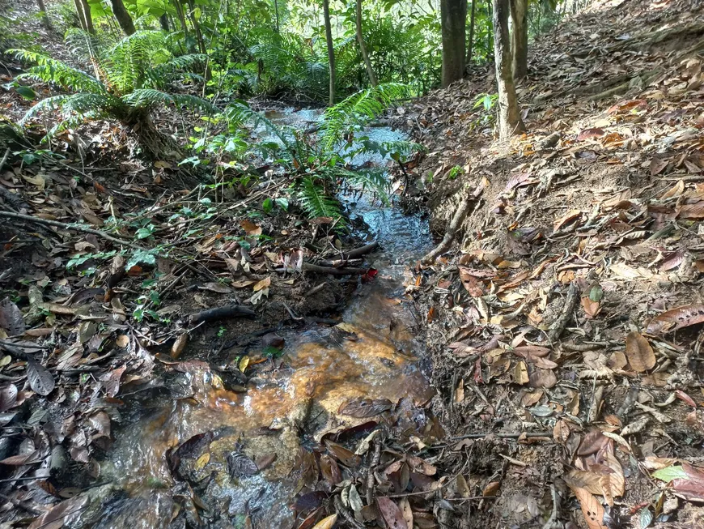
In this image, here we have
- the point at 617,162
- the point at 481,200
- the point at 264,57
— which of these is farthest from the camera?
the point at 264,57

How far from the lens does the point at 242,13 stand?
27.5 feet

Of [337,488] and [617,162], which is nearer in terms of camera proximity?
[337,488]

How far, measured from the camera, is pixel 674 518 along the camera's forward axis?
1.46 metres

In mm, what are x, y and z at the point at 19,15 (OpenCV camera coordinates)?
(-8535, -6367, 10133)

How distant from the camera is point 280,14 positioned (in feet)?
34.5

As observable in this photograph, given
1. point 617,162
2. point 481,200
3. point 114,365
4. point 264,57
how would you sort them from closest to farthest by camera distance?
point 114,365, point 617,162, point 481,200, point 264,57

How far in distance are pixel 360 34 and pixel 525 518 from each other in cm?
757

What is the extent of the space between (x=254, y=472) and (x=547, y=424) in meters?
1.52

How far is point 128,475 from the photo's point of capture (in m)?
2.05

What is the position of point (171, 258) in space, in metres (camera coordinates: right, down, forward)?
(-1.47, -0.05, 3.23)

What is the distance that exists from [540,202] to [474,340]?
130 cm

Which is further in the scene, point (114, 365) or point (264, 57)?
point (264, 57)

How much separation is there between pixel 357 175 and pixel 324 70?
5.31m

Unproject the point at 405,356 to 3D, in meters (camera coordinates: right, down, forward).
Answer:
(0.39, 0.66, 2.85)

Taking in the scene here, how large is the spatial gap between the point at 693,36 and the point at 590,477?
4.91m

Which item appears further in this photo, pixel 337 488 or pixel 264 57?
pixel 264 57

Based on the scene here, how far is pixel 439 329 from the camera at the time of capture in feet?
9.56

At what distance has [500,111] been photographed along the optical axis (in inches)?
163

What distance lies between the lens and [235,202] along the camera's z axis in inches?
158

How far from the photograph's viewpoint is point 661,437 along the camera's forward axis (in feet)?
5.52

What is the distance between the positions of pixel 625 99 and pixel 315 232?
3.32 m

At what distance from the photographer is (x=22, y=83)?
5387mm
